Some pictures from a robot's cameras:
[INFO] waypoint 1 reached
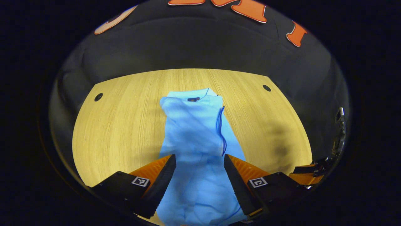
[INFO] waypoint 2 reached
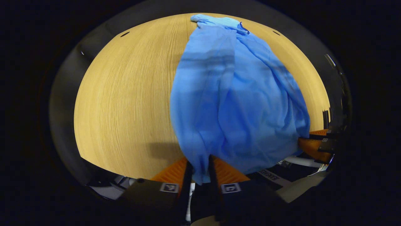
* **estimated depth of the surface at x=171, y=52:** 17.2 cm
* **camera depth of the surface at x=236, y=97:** 15.1 cm
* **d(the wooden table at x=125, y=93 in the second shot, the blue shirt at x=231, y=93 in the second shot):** 19.8 cm
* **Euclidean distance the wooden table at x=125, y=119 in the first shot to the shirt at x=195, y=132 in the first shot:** 23.3 cm
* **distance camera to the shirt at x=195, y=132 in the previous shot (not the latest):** 25.2 cm
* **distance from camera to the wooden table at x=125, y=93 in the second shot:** 15.3 cm
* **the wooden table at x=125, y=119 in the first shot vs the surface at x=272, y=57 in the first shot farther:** the surface at x=272, y=57 in the first shot
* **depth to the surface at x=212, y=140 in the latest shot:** 14.2 cm
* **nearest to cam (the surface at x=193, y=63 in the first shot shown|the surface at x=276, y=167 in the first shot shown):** the surface at x=276, y=167 in the first shot shown
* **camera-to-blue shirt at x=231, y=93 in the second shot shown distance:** 15.3 cm
